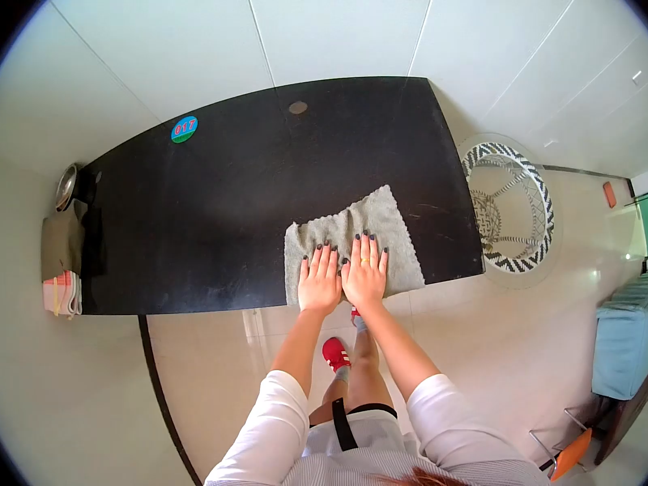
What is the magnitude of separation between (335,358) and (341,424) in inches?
26.87

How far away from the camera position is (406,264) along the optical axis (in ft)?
1.68

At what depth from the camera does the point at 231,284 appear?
0.54 meters

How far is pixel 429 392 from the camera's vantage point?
0.26 meters

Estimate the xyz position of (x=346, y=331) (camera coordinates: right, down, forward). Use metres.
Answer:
(0.118, 0.474, 1.285)

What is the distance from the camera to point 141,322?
1.18 metres

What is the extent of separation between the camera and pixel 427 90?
0.60m

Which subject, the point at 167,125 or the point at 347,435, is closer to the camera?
the point at 347,435

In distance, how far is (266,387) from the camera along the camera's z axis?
0.28m

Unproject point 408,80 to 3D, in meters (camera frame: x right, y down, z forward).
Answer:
(0.247, -0.496, 0.610)

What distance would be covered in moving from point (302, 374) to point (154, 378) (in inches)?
59.82

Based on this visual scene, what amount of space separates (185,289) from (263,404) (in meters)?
0.41

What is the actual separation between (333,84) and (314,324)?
63.8 centimetres

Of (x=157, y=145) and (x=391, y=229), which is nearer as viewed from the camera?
(x=391, y=229)

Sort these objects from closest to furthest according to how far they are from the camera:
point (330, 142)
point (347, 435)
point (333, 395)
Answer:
point (347, 435) → point (330, 142) → point (333, 395)

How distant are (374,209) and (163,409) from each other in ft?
5.72

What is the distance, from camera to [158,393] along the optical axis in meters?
1.13

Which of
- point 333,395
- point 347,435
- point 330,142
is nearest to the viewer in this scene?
point 347,435

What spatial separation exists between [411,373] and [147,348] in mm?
1581

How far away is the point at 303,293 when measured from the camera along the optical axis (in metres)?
0.49

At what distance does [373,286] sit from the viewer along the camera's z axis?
19.05 inches

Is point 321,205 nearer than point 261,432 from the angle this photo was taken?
No

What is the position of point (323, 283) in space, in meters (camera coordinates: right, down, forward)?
(-0.002, 0.080, 0.491)
